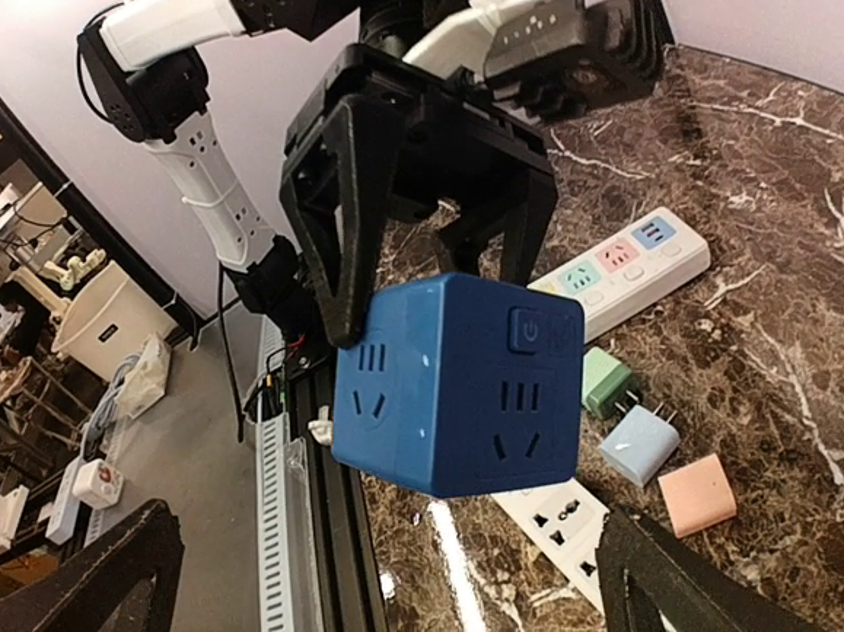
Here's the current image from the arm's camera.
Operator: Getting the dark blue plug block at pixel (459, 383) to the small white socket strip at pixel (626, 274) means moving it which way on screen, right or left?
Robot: right
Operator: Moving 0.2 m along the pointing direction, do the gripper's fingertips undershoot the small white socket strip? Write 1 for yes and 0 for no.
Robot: 1
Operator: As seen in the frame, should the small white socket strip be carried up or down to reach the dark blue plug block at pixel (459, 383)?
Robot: down
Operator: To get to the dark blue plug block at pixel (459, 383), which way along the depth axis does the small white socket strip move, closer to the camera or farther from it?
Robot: closer
